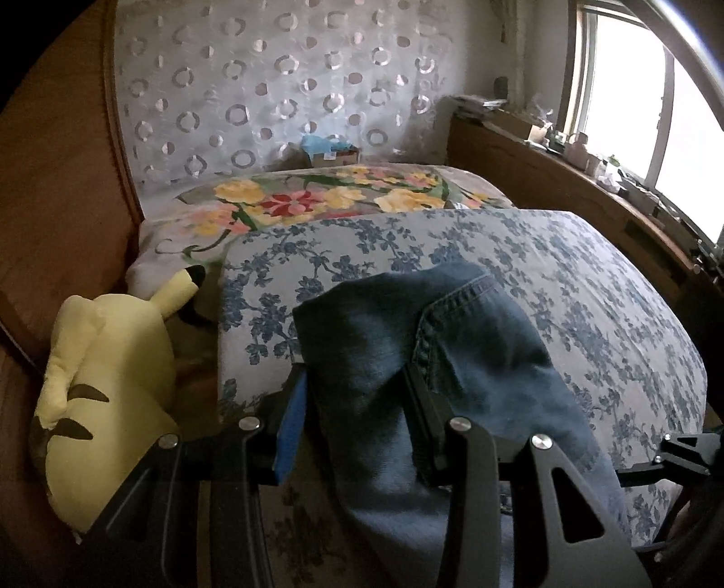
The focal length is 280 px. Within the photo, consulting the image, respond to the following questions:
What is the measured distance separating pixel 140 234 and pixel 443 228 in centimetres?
88.3

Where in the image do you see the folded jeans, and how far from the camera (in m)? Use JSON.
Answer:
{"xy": [429, 344], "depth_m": 0.133}

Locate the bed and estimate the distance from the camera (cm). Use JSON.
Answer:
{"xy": [588, 290], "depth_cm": 26.7}

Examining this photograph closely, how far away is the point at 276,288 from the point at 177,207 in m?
0.846

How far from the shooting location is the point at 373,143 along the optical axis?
71.32 inches

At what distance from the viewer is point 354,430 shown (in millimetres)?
114

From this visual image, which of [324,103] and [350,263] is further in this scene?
[324,103]

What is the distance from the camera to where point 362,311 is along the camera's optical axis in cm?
13.6

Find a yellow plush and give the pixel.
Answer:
[104,389]

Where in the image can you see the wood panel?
(59,181)

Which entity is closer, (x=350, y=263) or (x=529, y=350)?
(x=529, y=350)

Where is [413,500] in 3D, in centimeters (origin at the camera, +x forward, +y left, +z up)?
(10.2, -2.7, -9.1)

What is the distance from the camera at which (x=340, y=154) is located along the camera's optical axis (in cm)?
162.9

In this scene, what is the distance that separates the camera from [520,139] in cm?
135.0

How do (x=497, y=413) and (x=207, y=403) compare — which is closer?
(x=497, y=413)

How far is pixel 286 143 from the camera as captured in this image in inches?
64.96

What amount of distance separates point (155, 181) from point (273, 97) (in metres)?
0.978

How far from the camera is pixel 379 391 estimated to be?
120mm

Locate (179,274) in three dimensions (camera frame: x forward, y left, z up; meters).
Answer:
(0.452, 0.332, 0.052)

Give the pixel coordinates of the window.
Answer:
(633, 91)

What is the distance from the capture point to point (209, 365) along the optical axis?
0.409 metres

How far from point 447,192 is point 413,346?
1148 millimetres
